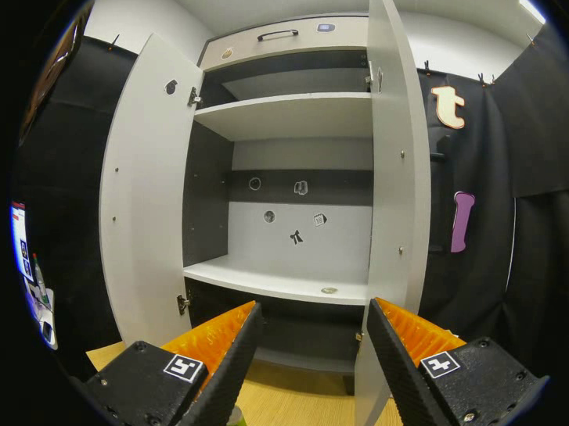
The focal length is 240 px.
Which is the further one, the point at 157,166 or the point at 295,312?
the point at 295,312

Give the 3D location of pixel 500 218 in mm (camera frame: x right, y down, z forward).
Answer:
(874, 11, 644)

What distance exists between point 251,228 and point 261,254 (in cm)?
10.8

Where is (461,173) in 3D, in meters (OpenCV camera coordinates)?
(0.681, -0.186, 0.714)

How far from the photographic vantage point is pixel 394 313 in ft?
0.38

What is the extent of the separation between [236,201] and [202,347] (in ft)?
2.58

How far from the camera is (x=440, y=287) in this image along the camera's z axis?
744mm

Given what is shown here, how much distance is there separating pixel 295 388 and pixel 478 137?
118.5cm

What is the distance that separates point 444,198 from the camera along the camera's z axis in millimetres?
743

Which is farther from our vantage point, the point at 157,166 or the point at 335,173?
the point at 335,173

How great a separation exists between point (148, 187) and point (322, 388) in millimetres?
680

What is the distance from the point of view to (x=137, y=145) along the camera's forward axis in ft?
1.37

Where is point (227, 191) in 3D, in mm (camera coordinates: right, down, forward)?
(-207, -90, 837)

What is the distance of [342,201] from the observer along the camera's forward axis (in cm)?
71.0

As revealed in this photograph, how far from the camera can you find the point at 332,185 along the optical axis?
722 millimetres

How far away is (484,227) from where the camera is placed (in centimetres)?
67.8

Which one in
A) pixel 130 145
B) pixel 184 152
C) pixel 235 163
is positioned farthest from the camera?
pixel 235 163

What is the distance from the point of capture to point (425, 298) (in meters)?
0.76

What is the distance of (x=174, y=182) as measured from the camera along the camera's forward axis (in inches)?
22.32

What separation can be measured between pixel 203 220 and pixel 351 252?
1.543ft

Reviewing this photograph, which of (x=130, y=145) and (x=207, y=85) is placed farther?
(x=207, y=85)

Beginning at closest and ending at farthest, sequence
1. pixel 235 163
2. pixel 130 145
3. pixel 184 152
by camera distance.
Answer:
1. pixel 130 145
2. pixel 184 152
3. pixel 235 163

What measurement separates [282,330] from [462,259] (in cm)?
74.4
